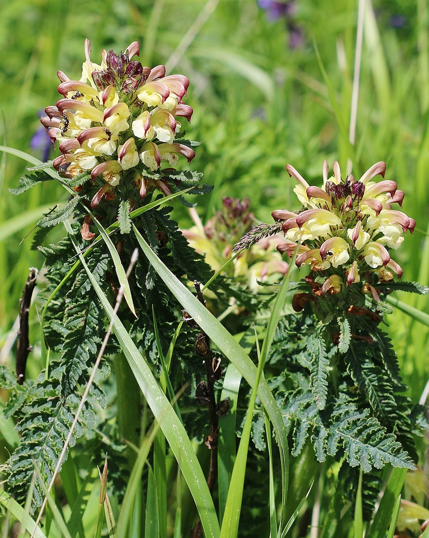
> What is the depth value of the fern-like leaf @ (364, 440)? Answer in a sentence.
The estimated depth of the fern-like leaf @ (364, 440) from the camera is 28.6 cm.
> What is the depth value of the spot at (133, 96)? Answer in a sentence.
The estimated depth of the spot at (133, 96) from the camera is 29.1 cm.
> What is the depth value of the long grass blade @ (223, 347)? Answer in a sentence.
The estimated depth of the long grass blade @ (223, 347) from the camera is 27.6 cm.
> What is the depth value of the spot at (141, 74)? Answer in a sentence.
The estimated depth of the spot at (141, 74) from the camera is 29.2 cm.
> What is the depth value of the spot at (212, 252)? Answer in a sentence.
The estimated depth of the spot at (212, 252) from the camera is 39.1 cm.
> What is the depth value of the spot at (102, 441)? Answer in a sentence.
The estimated depth of the spot at (102, 441) from the camera is 33.5 cm.
